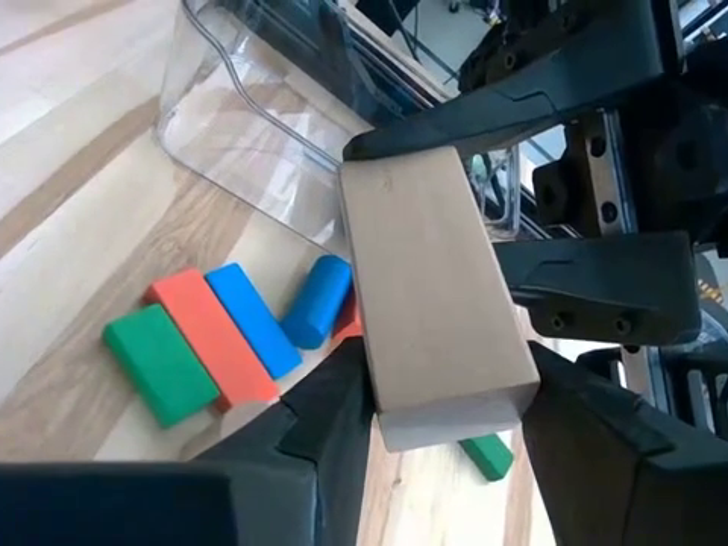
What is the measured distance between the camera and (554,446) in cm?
8.6

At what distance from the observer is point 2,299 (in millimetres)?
248

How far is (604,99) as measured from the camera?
0.12m

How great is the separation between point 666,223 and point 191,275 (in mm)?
244

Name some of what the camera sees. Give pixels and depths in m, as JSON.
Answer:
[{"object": "plain wooden block", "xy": [434, 296], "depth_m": 0.097}]

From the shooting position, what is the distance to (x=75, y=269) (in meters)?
0.27

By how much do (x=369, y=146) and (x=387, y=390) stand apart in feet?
0.18

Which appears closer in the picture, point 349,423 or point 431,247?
point 349,423

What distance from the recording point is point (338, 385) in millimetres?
83

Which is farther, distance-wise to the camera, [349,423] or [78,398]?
[78,398]

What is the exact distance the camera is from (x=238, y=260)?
334mm

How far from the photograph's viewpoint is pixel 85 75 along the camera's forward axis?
13.31 inches

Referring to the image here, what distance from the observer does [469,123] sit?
0.12 metres

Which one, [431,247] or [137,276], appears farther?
[137,276]

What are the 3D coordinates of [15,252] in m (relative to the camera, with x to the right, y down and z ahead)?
(-0.177, -0.010, 0.261)

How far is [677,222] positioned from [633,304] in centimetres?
3.4

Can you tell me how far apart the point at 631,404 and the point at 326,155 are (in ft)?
1.29

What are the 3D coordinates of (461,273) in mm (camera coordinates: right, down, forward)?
(20, 0, 99)
